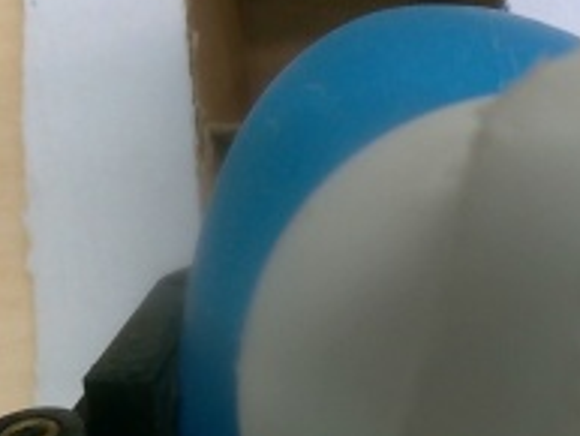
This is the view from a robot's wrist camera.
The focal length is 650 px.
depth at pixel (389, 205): 2.4 inches
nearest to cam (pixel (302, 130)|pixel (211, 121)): Pixel (302, 130)
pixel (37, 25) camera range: 15.2 inches
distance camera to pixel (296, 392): 2.5 inches
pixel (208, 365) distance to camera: 3.0 inches
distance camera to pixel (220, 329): 3.0 inches
